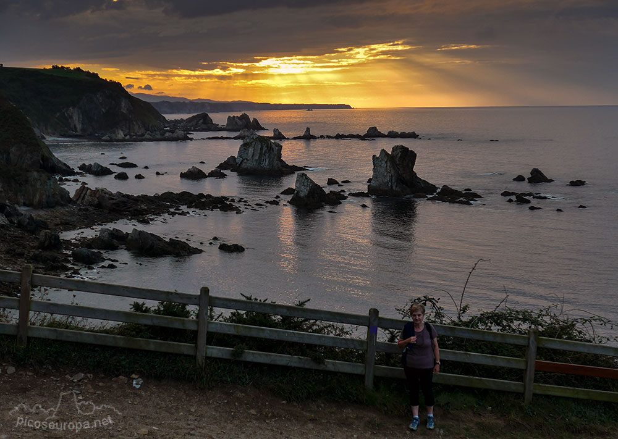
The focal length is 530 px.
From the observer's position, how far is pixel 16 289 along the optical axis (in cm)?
2145

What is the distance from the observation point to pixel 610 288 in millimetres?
34781

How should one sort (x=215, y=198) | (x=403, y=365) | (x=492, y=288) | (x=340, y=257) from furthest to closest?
(x=215, y=198) → (x=340, y=257) → (x=492, y=288) → (x=403, y=365)

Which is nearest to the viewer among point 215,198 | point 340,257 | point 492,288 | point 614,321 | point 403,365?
point 403,365

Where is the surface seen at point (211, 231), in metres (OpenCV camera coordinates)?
(-8.68, 1.10, 46.91)

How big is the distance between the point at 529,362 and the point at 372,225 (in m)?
44.1

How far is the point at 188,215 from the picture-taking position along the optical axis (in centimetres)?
5328

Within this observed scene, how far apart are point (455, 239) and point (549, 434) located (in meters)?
39.9

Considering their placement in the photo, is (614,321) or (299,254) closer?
(614,321)

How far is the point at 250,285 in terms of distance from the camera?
32750 millimetres

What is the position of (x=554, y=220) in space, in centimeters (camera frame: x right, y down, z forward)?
(2627, 7, 5638)

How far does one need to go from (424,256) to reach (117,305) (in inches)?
947

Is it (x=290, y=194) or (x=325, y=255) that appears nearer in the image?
(x=325, y=255)

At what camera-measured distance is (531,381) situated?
9078 millimetres

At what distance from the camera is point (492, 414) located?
9031mm

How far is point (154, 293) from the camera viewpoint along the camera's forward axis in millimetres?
8820

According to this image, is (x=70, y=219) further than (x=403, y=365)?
Yes

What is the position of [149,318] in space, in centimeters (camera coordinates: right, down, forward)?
(-276, 171, 909)

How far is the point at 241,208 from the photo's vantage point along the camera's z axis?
59.6 m

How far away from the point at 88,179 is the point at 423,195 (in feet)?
155

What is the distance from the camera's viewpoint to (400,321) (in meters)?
8.93

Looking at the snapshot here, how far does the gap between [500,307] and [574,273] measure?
12.9 meters

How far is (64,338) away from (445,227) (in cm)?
4699
